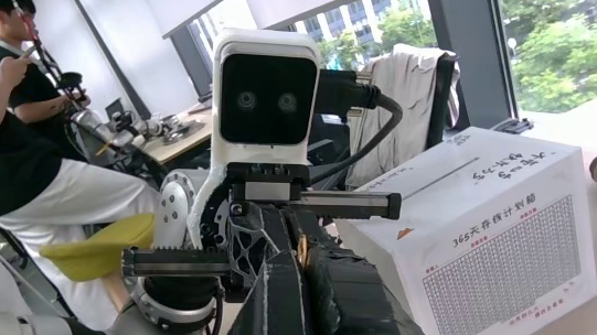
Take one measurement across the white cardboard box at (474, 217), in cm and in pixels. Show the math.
Real size ≈ 17.6 cm
Edge pixels: (433, 148), (540, 328)
Size in pixels = √((540 − 433)² + (328 − 148)²) = 209 px
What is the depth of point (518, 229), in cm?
31.7
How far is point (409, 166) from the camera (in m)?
0.397
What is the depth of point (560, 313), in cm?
34.8
